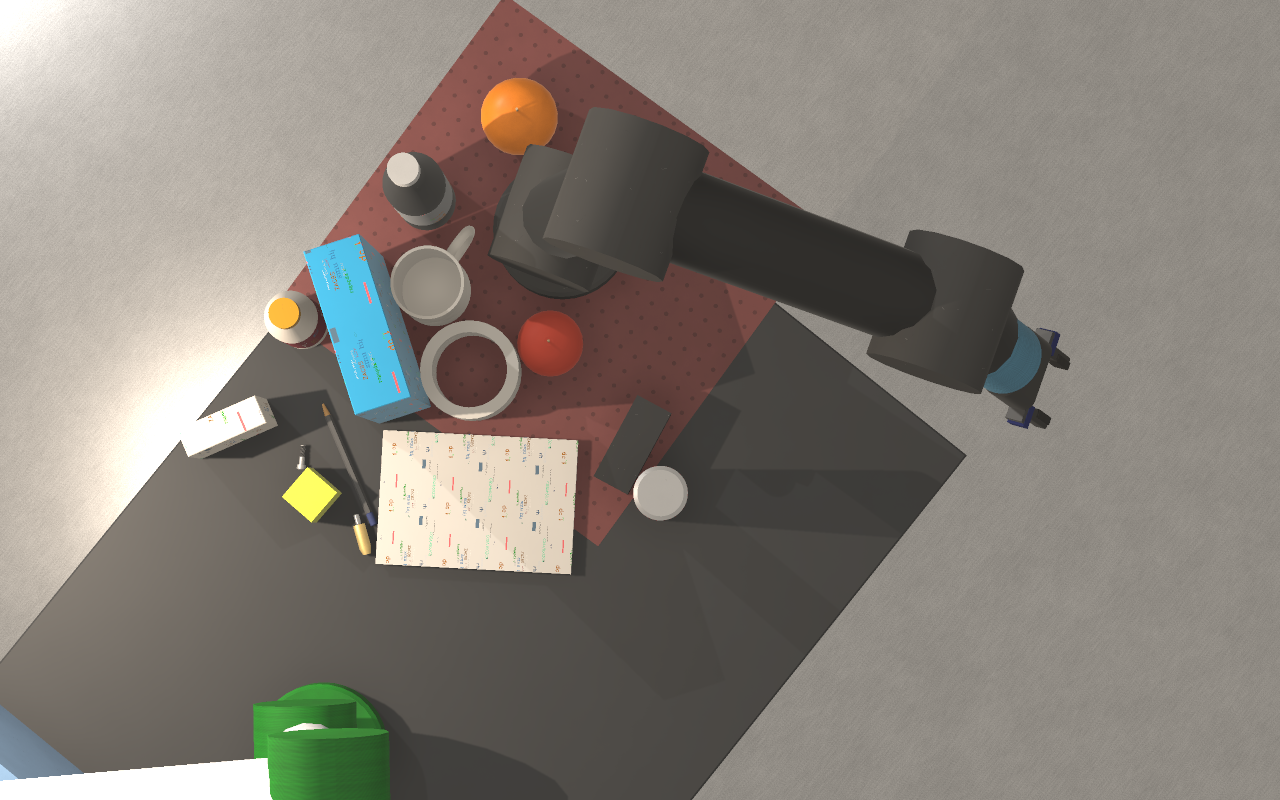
lens-to-plug at (362, 536) distance (metres): 2.44
pixel (136, 78) to the plug at (362, 536) straight line (metres): 1.22
farther item, pixel (929, 281) vs the mug at (433, 281): mug at (433, 281)
the bottle at (295, 320) z distance from camera (metres): 2.33
